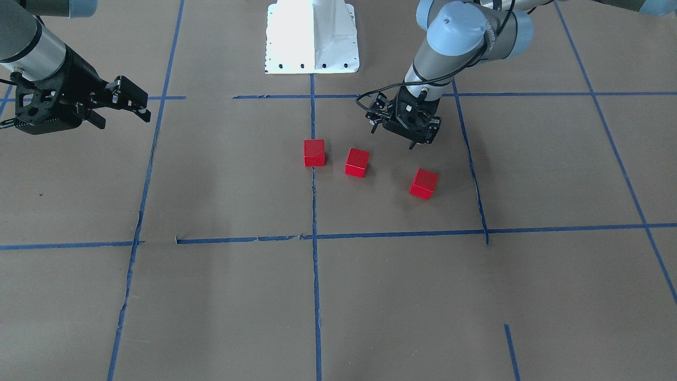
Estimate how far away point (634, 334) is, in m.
0.781
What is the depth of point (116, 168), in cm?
88.5
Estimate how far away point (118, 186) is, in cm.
86.6
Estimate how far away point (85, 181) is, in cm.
86.6
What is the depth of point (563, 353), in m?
0.755
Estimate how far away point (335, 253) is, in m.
0.817
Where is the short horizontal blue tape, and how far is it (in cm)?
(102, 243), 80.9 cm
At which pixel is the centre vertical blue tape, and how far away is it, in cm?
(317, 305), 77.6 cm
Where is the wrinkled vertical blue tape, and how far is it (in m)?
(459, 114), 0.995 m
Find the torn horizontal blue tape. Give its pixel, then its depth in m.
(217, 240), 0.820 m
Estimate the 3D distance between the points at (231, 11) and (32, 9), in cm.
66.2
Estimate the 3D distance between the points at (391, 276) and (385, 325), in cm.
10.4
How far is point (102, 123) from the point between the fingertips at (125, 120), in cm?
4.3
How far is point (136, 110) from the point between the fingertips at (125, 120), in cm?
6.8
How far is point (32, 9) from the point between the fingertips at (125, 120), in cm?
20.2
